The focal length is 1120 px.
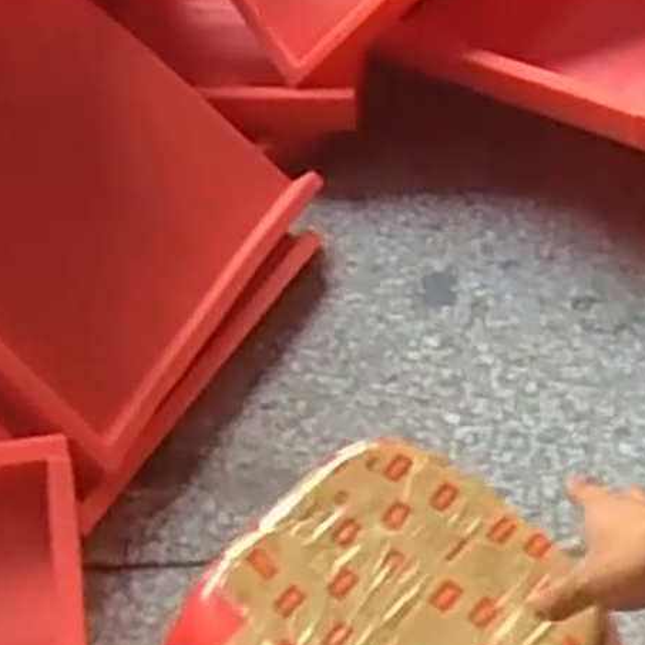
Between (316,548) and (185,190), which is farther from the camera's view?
(185,190)

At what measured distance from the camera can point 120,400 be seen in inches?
42.23

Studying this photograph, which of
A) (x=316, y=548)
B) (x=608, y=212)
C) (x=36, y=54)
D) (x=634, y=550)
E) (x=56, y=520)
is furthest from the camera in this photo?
(x=608, y=212)

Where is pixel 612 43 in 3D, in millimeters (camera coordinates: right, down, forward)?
(383, -371, 1504)

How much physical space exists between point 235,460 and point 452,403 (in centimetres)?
23.3

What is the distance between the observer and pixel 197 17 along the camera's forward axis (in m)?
1.408

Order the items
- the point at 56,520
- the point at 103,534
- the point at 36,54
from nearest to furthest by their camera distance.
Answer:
the point at 56,520 → the point at 103,534 → the point at 36,54

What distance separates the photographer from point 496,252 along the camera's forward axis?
1319mm

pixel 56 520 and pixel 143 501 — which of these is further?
pixel 143 501

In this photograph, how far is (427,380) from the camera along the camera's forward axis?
120.1 cm

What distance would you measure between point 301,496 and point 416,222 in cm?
59.9

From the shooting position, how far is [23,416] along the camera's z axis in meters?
1.022

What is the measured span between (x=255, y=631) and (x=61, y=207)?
559 mm

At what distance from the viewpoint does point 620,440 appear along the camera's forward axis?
1.163 m

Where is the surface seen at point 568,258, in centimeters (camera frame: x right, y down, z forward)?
(27.9, -7.5, 130.7)

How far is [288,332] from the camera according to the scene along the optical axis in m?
1.244

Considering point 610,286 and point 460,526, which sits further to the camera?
point 610,286

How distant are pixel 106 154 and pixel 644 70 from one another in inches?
24.29

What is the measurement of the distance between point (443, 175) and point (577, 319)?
9.48 inches

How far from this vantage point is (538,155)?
1.354 m

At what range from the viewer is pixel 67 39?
1228 millimetres

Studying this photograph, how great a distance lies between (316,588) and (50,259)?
492 millimetres

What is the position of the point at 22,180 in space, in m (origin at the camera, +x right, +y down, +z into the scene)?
(-0.309, -0.146, 1.123)
